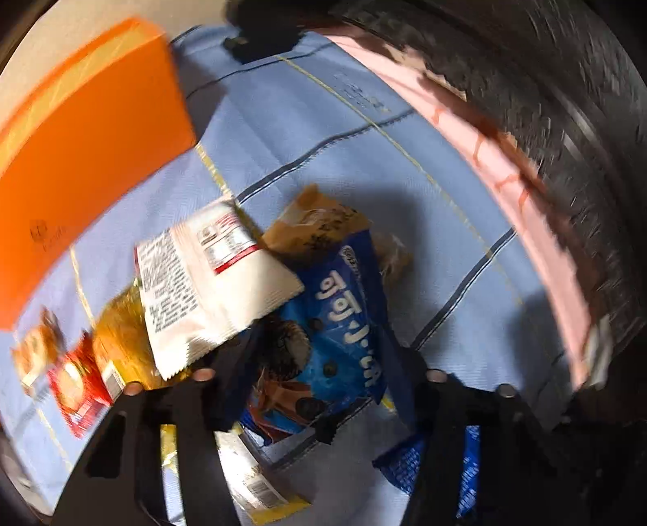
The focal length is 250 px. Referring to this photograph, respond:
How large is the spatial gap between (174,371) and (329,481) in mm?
124

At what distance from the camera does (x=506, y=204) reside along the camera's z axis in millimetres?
214

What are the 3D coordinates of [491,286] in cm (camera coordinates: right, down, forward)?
(14.5, 1.9, 18.0)

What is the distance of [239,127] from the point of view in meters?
0.19

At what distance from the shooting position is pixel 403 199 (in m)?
0.19

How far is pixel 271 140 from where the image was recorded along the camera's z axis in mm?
191

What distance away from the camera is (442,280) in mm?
173

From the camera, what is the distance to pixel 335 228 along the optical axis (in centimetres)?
14.7

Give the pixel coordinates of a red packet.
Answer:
(75,389)

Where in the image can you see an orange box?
(79, 140)

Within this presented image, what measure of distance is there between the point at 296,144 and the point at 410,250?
126 millimetres

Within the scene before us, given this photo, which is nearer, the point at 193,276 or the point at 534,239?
the point at 193,276

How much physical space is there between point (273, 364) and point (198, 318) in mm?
42

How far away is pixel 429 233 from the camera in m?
0.18

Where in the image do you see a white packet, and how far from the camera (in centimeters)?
(209, 283), 11.6 centimeters

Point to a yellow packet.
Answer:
[119, 344]

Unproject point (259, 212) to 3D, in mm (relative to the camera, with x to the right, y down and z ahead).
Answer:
(-45, -35, 170)

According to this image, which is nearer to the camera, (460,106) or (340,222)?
(340,222)

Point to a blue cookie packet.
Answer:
(347, 319)

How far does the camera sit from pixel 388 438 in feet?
0.44

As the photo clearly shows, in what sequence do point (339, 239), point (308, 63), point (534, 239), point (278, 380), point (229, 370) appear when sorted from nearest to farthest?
point (229, 370) → point (278, 380) → point (339, 239) → point (534, 239) → point (308, 63)

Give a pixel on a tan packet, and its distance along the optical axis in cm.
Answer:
[319,226], 14.8 cm

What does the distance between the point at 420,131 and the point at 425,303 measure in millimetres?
176
